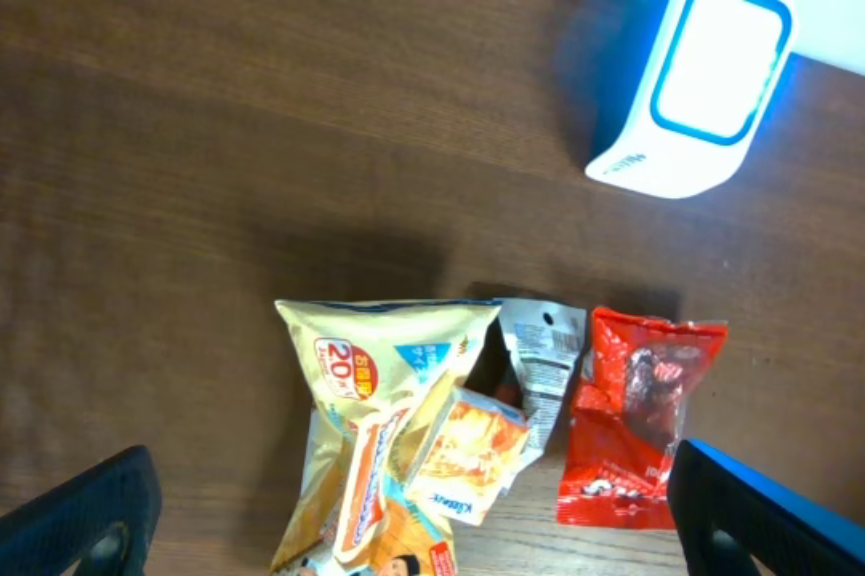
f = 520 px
[request] If the gripper's shell got scuffed by the white barcode scanner, which side, right or left in the camera's view, would the scuff most likely be on?
[reply] right
[request] Is a small leftward camera yaw a good way to centre the white barcode scanner?
[reply] no
